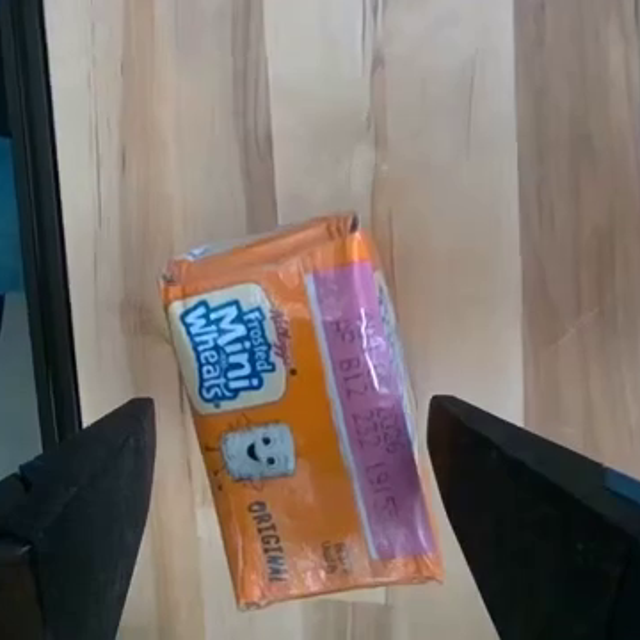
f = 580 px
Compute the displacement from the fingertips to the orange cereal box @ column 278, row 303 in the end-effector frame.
left: 4 mm, then up: 21 mm, then forward: 5 mm

